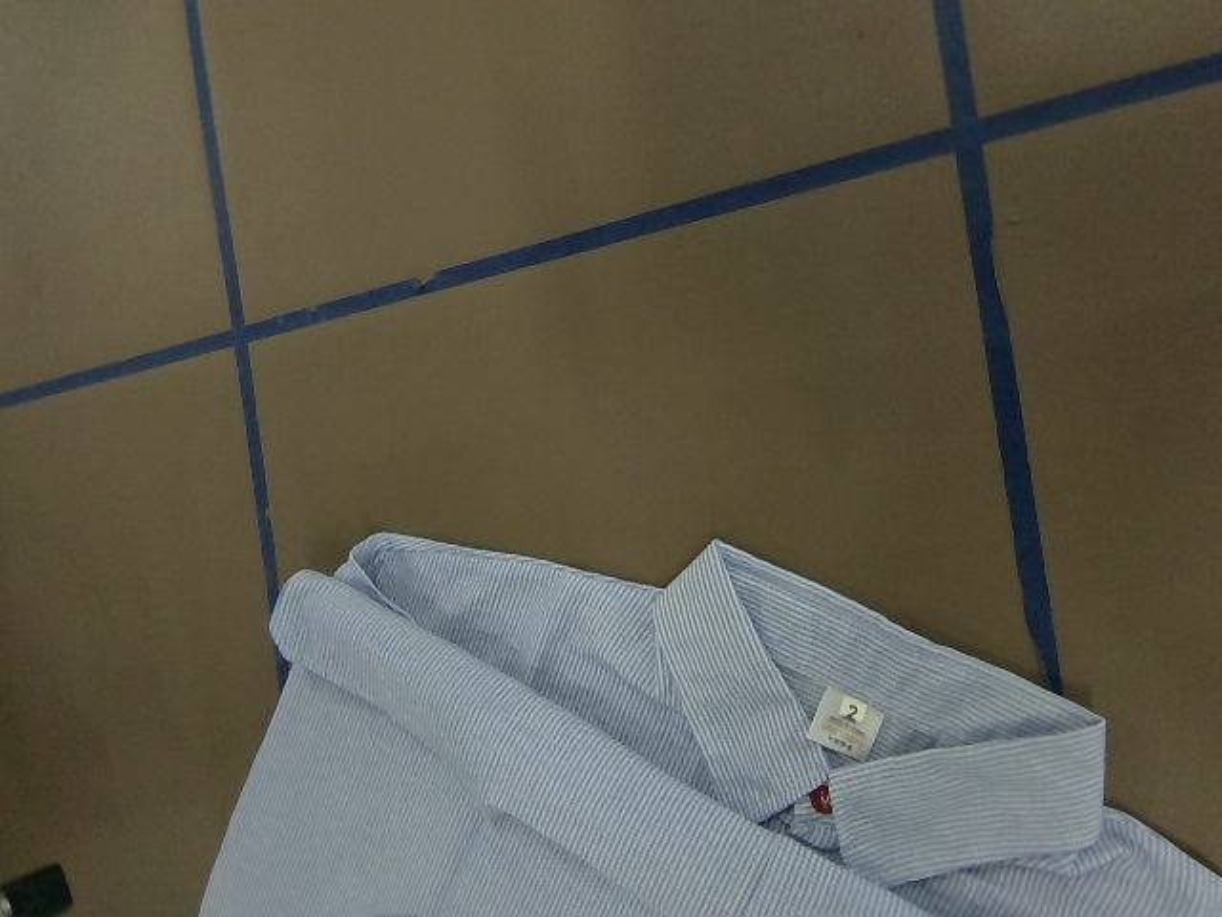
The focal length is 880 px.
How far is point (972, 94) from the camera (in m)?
0.35
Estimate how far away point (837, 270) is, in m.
0.37
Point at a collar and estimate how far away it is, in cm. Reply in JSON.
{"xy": [982, 772], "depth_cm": 34.1}
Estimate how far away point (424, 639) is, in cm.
42.3
